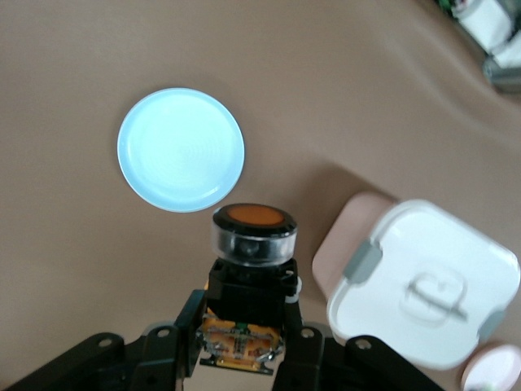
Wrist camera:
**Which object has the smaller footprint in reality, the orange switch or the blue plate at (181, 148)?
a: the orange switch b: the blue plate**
a

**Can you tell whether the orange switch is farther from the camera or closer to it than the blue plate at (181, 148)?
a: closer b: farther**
a

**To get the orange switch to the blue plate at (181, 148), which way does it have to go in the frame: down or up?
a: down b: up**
b

